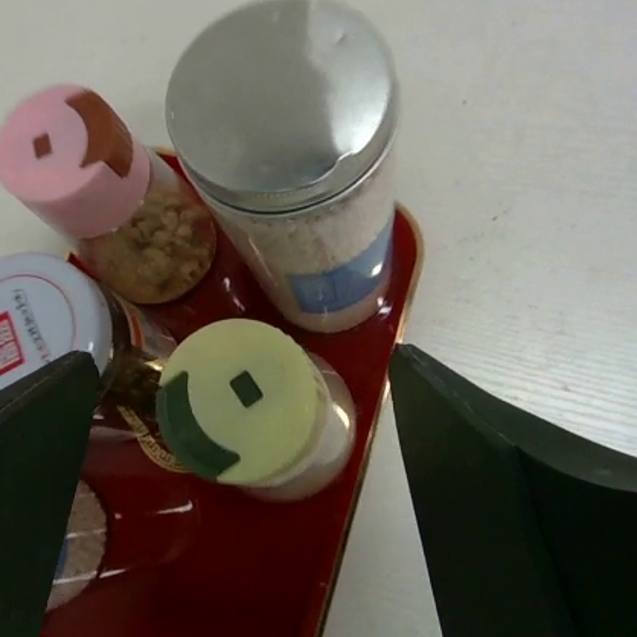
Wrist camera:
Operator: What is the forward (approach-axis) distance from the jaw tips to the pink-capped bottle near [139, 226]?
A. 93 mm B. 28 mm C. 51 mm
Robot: A
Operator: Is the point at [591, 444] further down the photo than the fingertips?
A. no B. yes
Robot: B
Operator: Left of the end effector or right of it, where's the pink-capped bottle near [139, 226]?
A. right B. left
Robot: B
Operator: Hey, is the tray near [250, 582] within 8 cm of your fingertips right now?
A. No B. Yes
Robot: A
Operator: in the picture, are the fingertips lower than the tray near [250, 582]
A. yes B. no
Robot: B
